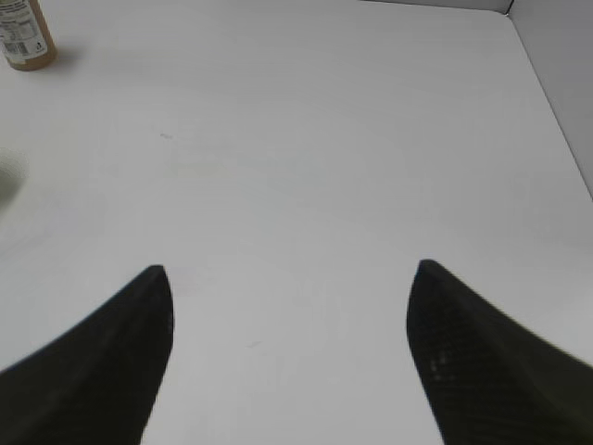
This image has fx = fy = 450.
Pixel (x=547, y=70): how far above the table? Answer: 1.6 cm
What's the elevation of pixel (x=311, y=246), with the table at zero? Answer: 0.0 cm
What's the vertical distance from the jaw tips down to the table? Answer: 20.2 cm
